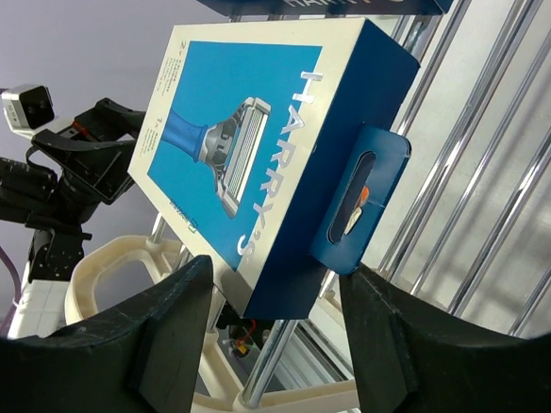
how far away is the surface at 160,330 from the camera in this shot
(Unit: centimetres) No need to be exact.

It's about 8 centimetres away.

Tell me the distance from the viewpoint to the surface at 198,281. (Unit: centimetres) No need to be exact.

The surface at 198,281 sits about 12 centimetres away.

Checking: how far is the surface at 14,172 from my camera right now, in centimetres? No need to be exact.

Around 43 centimetres.

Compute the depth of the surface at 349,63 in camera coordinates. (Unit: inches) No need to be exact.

That's 5 inches.

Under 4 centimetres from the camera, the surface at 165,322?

no

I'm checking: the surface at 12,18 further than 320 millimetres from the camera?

yes

